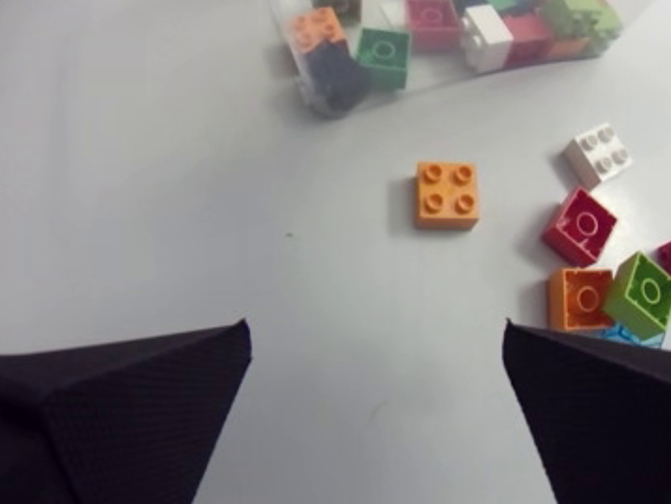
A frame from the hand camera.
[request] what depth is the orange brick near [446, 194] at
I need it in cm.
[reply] 21.1 centimeters
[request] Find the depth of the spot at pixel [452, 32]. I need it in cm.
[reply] 19.2 centimeters
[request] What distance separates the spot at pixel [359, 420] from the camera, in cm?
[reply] 20.6 centimeters
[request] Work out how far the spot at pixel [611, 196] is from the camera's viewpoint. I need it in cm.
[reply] 22.3 centimeters
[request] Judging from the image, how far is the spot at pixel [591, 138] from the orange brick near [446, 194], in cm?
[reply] 9.8 centimeters
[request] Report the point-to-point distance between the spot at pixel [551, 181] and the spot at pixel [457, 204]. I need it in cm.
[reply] 7.2 centimeters
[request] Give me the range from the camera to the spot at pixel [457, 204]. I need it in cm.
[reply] 20.7 centimeters
